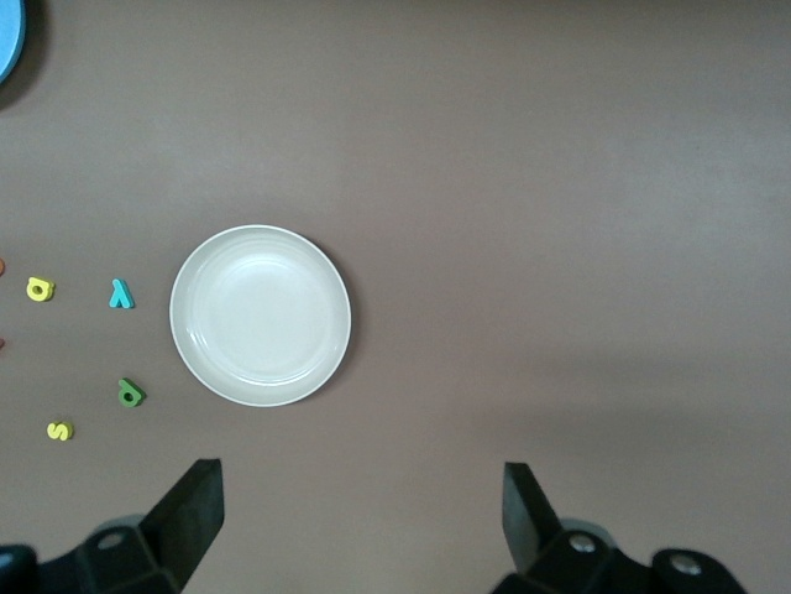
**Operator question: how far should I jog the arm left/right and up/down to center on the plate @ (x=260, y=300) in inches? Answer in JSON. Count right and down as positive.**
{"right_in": -5.5, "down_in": -0.6}

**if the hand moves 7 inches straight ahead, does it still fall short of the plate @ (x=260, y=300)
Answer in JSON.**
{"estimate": true}

